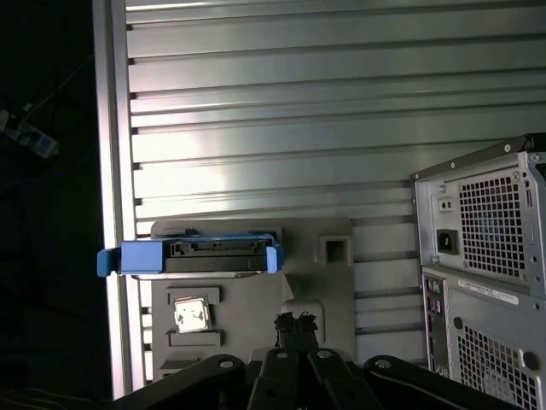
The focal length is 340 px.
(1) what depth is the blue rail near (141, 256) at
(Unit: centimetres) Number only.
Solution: 21.0
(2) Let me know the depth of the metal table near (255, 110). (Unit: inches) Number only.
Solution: 14.7
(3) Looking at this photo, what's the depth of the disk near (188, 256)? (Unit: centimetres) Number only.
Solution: 21.5
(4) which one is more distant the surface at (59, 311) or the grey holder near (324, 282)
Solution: surface at (59, 311)
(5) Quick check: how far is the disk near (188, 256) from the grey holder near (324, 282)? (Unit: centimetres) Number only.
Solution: 18.9
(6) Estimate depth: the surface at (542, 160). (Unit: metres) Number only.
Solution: 0.207
